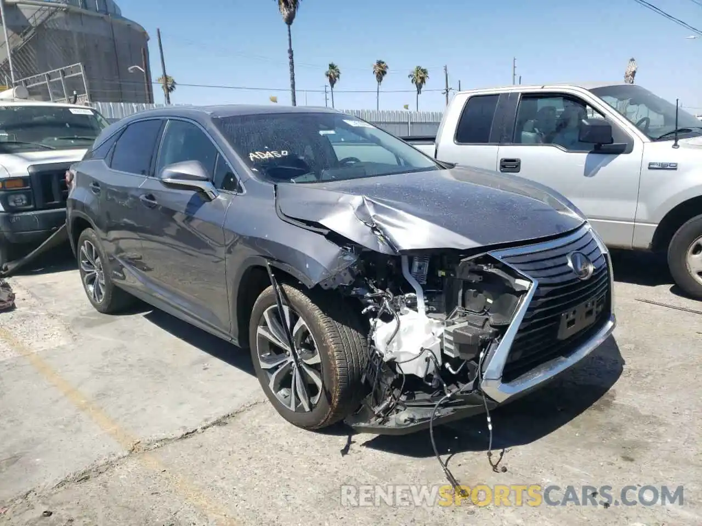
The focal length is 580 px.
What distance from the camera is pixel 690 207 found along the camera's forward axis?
5.21 m

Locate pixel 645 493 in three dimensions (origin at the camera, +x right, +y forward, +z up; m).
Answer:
(1.34, 2.64, -1.05)

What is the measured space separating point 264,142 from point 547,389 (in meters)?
2.42

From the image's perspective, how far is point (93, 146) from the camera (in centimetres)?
567

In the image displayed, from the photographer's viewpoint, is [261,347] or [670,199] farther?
[670,199]

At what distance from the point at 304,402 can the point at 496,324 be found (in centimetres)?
117

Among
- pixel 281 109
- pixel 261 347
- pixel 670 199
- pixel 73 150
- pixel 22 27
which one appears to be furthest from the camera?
pixel 22 27

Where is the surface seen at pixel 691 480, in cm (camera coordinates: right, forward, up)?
(159, 271, -102)

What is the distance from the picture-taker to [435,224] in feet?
9.50

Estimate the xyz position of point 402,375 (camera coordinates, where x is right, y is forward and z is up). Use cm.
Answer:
(26, 289, -56)

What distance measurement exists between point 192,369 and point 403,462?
1.96m

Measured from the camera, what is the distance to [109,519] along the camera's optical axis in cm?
267

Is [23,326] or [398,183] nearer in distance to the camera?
[398,183]

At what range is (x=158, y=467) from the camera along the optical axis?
3068mm

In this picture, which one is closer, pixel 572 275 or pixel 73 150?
pixel 572 275

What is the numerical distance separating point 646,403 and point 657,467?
70 cm

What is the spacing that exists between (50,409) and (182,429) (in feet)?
3.33

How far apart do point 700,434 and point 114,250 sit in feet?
14.6

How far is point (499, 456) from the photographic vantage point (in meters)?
2.98

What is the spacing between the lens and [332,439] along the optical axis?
10.7 feet

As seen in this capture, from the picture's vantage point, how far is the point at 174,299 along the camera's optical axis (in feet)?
14.0

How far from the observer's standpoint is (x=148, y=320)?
544cm

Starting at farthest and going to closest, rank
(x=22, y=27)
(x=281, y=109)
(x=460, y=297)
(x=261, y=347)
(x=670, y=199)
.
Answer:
(x=22, y=27)
(x=670, y=199)
(x=281, y=109)
(x=261, y=347)
(x=460, y=297)
